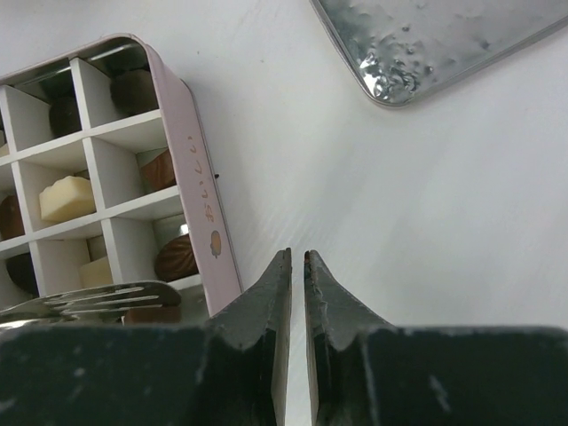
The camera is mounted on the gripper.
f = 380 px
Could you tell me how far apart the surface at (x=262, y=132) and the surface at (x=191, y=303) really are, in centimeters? About 11.4 cm apart.
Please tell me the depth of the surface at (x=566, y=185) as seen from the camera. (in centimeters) Depth: 21.6 cm.
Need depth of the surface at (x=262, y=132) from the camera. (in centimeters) 24.7 cm, roughly.
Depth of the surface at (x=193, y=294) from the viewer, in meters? That's 0.220 m.
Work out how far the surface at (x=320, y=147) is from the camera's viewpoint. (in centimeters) It's 24.0 cm away.
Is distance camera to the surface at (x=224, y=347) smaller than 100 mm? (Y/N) Y.
